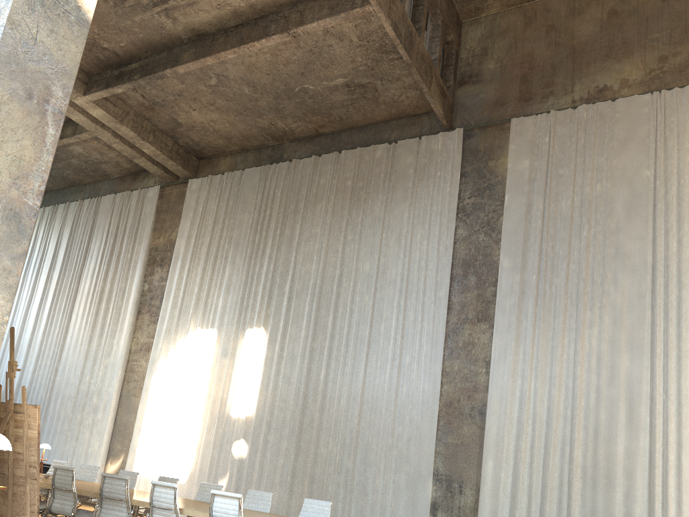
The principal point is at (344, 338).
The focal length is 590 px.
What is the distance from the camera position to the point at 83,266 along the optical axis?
17320 mm

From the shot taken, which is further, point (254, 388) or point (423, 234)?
point (254, 388)

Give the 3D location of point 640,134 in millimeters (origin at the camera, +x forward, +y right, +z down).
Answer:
(10388, 5195, -3586)

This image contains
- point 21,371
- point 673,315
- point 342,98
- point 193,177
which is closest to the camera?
point 673,315

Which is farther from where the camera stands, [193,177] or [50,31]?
[193,177]

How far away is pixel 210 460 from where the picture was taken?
42.5ft

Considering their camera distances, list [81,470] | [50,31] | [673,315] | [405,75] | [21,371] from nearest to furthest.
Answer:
[50,31], [673,315], [81,470], [405,75], [21,371]

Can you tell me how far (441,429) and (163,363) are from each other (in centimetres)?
739

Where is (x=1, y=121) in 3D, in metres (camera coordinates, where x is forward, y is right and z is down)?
(4.24, -2.46, -1.55)

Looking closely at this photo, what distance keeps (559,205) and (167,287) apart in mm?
9657

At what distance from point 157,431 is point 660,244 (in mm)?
11166

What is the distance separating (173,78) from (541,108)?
7822mm

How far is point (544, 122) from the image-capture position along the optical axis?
11324mm

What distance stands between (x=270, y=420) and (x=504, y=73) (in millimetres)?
8750

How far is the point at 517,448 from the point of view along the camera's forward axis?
32.5 ft

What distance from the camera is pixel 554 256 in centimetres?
1056

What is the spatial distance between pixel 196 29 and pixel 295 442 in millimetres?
8317

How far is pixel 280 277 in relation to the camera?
13.5 metres

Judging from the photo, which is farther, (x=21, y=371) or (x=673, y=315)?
(x=21, y=371)

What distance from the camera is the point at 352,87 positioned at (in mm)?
12494

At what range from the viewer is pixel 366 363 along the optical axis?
11.8 meters

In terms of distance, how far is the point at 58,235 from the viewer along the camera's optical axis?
18.3 metres

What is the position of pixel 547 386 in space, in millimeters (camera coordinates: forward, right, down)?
(10020, 3438, 817)
